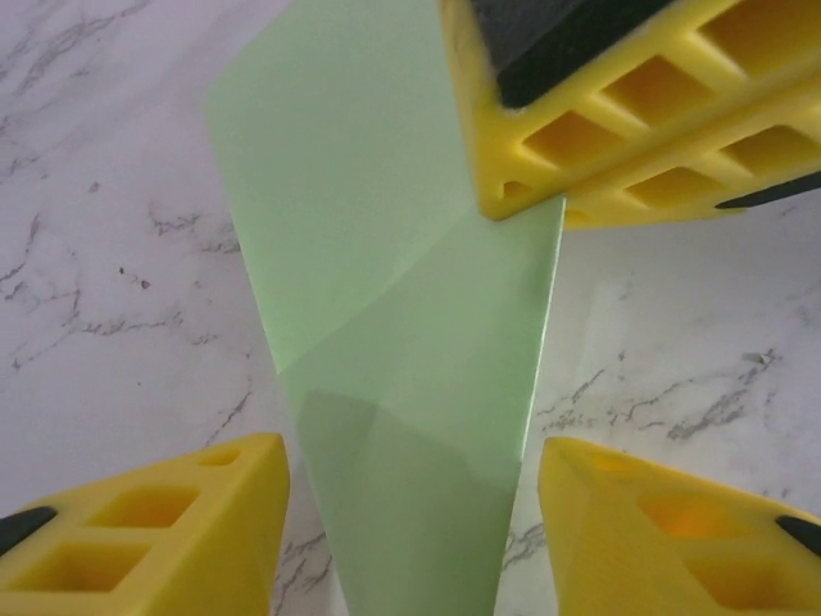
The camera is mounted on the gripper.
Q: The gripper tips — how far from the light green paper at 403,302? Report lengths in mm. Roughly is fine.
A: roughly 31mm
